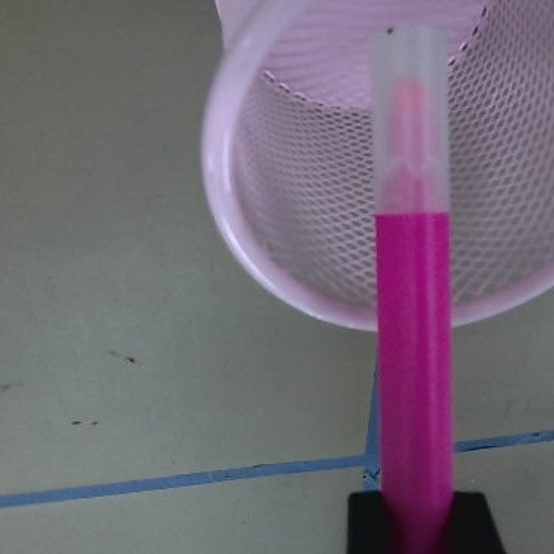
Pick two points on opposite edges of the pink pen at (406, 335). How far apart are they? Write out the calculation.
Actual size ≈ 1.5 cm
Opposite edges: (378, 336), (450, 335)
Apparent size = √((450 - 378)² + (336 - 335)²) = 72 px
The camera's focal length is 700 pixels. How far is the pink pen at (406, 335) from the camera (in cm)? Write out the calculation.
Distance = focal length × actual size / apparent size = 700 × 1.5 / 72 = 14.6 cm
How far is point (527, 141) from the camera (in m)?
0.178
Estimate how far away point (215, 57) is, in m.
0.210
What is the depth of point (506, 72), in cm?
19.1
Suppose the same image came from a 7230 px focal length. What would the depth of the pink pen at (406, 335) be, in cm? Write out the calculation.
Distance = focal length × actual size / apparent size = 7230 × 1.5 / 72 = 150.6 cm
